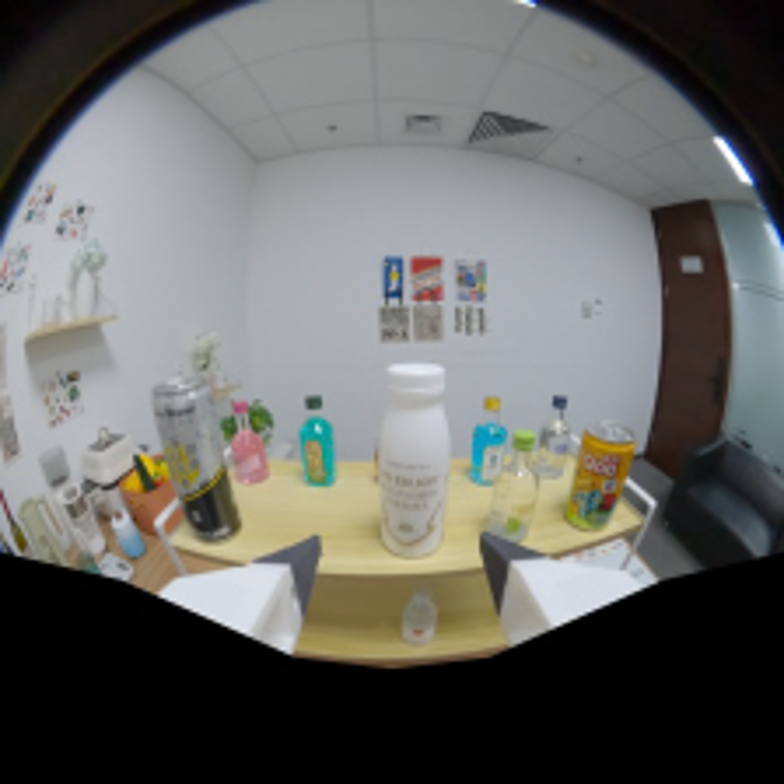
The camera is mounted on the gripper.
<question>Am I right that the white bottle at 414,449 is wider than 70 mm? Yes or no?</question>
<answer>No.</answer>
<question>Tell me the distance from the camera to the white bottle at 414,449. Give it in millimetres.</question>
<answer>198 mm.</answer>
